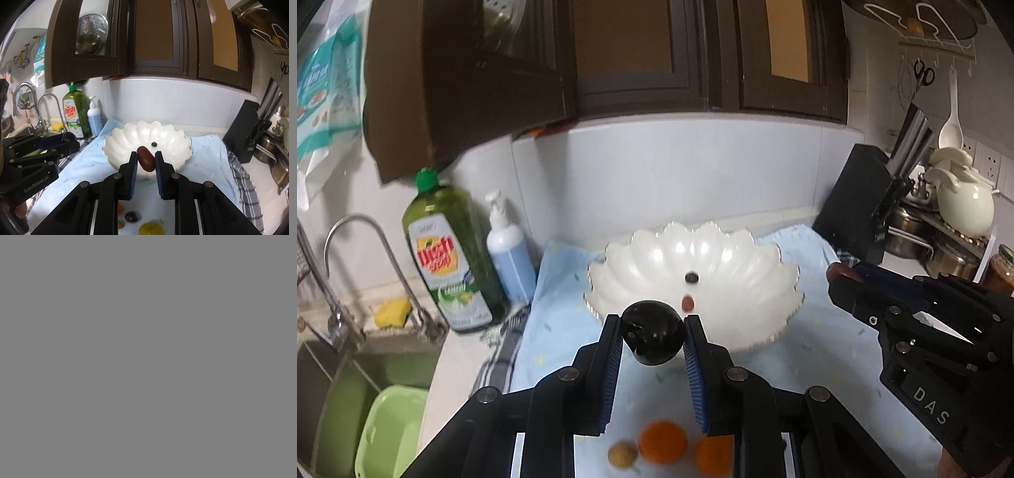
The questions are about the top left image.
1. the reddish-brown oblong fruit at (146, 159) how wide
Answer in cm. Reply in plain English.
For the reddish-brown oblong fruit at (146, 159), the width is 1.7 cm.
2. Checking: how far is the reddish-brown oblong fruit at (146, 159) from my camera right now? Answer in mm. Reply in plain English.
From the viewpoint of this photo, the reddish-brown oblong fruit at (146, 159) is 114 mm away.
